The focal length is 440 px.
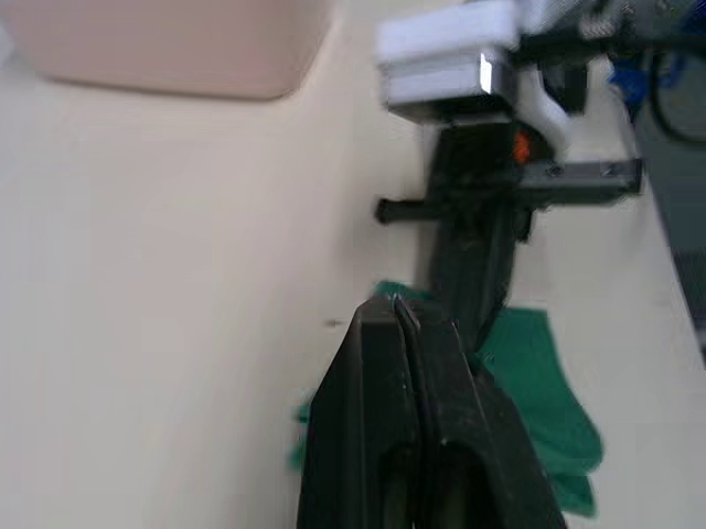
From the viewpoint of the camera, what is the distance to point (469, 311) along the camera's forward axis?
154 mm

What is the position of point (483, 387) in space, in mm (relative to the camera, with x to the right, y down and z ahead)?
(20, 19, 65)

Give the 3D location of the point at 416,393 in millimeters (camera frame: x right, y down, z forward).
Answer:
(9, 19, 63)

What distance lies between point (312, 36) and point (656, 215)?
0.835 ft

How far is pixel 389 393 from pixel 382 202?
14.4cm

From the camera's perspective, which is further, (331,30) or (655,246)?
(331,30)

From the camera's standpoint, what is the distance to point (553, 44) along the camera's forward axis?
132 mm

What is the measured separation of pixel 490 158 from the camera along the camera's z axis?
16.0 cm

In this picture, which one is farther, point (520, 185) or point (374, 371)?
point (520, 185)

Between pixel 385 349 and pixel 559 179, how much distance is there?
122mm

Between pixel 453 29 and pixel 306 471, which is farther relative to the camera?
pixel 453 29

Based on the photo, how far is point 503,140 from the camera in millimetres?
159

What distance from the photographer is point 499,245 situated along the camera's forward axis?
0.515 feet

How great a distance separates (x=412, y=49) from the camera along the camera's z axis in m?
0.126

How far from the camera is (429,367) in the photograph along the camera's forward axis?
0.212ft

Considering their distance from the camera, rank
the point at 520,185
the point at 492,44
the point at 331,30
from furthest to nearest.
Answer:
1. the point at 331,30
2. the point at 520,185
3. the point at 492,44

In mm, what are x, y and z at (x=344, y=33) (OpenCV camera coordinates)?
(-7, -199, 373)

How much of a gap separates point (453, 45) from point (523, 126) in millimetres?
57

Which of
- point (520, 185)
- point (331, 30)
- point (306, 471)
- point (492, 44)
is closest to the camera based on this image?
point (306, 471)

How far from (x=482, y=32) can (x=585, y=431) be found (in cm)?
14.6

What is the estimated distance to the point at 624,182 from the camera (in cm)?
14.8

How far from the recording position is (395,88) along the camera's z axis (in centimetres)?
13.5
